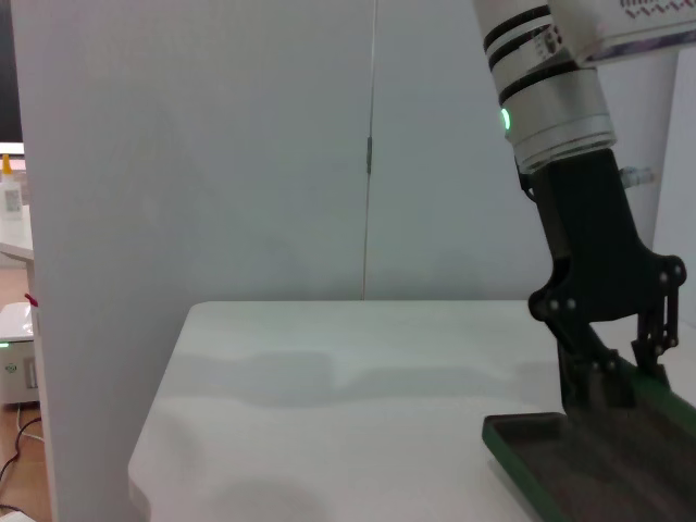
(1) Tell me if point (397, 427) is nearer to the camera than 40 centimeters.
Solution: no
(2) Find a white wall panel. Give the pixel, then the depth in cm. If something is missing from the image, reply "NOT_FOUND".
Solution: (196, 151), 77.6 centimeters
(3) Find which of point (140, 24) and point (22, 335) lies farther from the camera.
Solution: point (22, 335)
